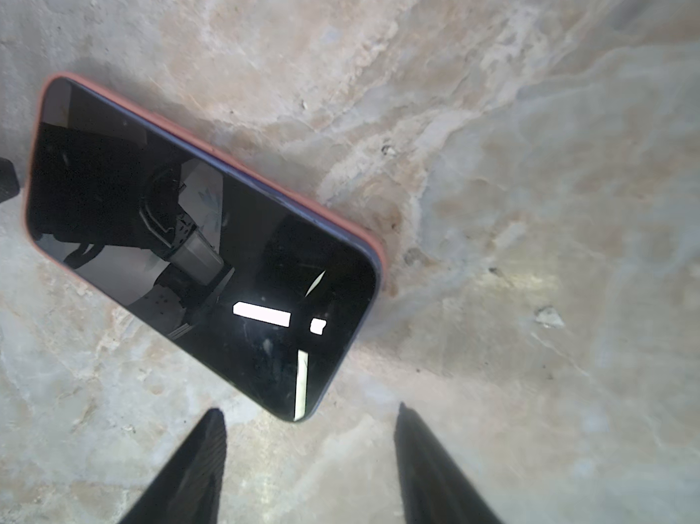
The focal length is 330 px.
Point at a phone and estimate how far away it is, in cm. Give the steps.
Position in the image: (247, 273)
Opposite edges: (30, 161), (352, 340)
Span in pixels = √((352 - 30)² + (340 - 161)²) = 368 px
Actual span ≈ 14.7 cm
Distance = focal length × actual span / span in pixels = 330 × 14.7 / 368 = 13.2 cm
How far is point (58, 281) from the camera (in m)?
0.163
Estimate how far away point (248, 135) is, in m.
0.126
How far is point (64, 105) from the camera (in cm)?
13.0
